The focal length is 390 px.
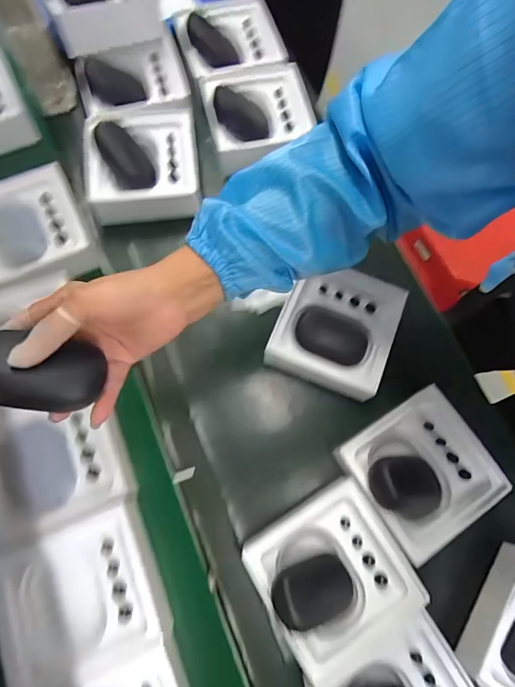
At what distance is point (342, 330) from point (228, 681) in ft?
1.584

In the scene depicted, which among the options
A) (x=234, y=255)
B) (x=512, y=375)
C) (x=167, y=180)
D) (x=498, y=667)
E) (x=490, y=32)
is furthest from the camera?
(x=512, y=375)

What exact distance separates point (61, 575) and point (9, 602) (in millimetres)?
48

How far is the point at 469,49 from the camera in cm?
20.9

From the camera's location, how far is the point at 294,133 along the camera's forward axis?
560mm

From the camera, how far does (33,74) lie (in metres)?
0.597

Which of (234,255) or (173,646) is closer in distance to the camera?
(234,255)

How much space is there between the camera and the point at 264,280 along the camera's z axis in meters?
0.322

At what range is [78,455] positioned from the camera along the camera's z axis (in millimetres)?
419

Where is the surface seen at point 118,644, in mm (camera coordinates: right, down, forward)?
(-127, 278, 354)

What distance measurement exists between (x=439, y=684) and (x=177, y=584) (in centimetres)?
34.9

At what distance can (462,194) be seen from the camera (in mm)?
283

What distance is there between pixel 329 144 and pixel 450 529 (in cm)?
38.9

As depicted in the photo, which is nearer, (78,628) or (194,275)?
(194,275)

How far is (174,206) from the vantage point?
1.695 ft

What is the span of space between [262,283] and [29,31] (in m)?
0.511

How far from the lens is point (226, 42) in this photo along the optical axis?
61.2 centimetres

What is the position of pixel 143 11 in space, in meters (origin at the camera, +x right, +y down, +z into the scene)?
(-0.151, -0.447, 0.543)

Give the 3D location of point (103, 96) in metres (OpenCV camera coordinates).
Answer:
(-0.208, -0.336, 0.547)

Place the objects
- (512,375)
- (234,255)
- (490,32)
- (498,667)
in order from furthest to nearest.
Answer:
(512,375), (498,667), (234,255), (490,32)

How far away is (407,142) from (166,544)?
0.579m

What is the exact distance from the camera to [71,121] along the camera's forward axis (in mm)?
605

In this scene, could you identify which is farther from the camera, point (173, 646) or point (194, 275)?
point (173, 646)
